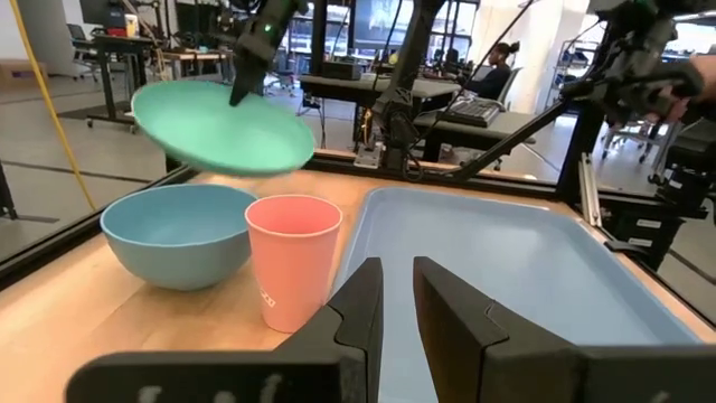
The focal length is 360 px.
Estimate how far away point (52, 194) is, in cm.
240.9
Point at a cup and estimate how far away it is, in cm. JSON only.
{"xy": [294, 219], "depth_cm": 34.5}
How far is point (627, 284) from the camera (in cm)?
43.4
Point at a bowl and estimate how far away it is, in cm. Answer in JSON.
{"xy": [175, 225], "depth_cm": 42.3}
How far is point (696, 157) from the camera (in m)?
0.682
